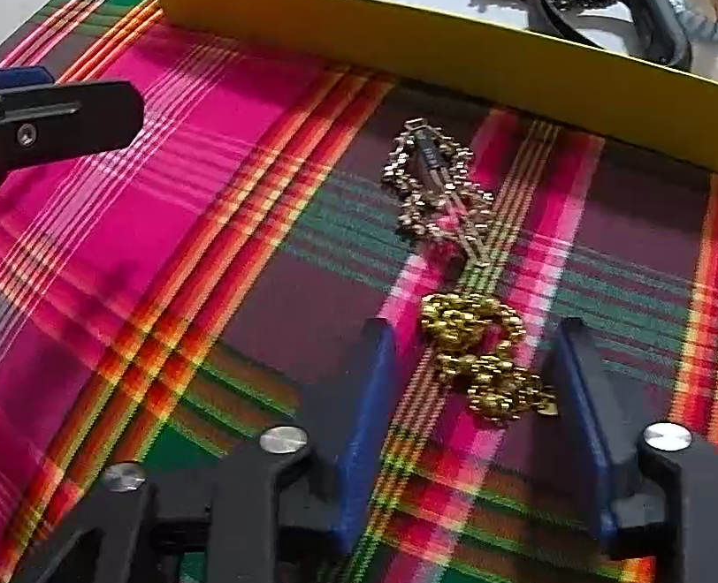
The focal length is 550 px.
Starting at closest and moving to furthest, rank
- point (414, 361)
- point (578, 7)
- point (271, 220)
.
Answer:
point (414, 361)
point (271, 220)
point (578, 7)

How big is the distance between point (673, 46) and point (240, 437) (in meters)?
0.175

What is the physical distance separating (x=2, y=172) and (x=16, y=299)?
0.076m

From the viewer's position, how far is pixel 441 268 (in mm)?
143

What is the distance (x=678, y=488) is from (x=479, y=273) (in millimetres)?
84

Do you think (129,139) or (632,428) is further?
(129,139)

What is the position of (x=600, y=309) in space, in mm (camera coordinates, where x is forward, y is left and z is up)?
(128, -60, -6)

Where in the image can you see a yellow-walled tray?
(474, 58)

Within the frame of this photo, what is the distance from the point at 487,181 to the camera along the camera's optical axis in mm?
154

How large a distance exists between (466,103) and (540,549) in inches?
5.41

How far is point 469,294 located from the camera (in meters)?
0.137

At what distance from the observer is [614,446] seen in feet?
0.248

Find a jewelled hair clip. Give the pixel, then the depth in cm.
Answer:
(439,182), 15.4 cm

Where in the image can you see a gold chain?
[483, 359]

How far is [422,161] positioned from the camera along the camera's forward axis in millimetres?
158

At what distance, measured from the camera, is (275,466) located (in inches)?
3.15

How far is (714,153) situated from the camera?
0.435 feet

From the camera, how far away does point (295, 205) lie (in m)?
0.163

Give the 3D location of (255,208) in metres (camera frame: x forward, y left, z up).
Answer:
(0.165, 0.032, 0.025)

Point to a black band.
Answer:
(615, 14)

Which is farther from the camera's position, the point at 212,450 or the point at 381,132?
the point at 381,132
